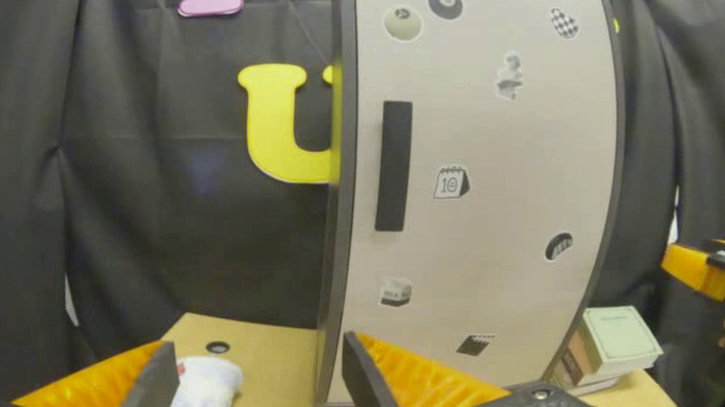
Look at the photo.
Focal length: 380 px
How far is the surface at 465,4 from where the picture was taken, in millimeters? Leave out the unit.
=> 356
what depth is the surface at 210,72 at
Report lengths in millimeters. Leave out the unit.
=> 825
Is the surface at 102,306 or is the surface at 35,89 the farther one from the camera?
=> surface at 102,306
